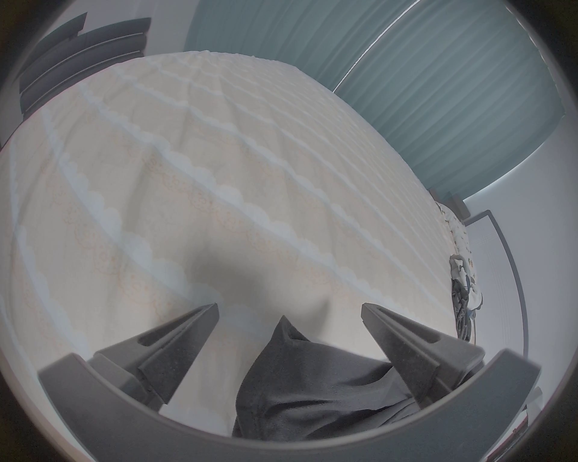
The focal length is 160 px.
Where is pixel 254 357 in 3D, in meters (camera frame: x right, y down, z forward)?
(-0.024, 0.087, 0.087)

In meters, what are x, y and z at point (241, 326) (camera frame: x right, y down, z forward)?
(-0.032, 0.065, 0.093)

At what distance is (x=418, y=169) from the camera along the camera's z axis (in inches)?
46.94

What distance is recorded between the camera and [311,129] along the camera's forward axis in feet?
0.891

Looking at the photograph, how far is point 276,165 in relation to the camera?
6.81 inches

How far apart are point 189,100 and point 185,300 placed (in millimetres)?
251

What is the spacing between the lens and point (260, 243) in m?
0.126

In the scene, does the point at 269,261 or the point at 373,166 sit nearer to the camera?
the point at 269,261

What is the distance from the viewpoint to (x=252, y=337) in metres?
0.093

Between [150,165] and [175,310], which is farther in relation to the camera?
[150,165]

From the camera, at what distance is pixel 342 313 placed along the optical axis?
136mm

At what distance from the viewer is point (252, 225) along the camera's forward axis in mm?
129

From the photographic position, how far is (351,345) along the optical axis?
0.126 m

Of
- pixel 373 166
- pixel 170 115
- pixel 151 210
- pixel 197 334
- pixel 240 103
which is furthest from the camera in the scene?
pixel 373 166

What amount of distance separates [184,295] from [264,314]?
0.186 ft

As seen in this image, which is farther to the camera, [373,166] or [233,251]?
[373,166]

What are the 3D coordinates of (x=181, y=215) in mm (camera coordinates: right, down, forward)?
(-80, -12, 102)

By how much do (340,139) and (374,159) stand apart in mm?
148

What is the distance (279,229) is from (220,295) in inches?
2.91

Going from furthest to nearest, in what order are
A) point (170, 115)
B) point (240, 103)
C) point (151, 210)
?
point (240, 103), point (170, 115), point (151, 210)

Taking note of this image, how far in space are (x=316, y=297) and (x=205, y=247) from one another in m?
0.100

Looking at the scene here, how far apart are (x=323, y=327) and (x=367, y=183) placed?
279 mm

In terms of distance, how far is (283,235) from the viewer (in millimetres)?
140
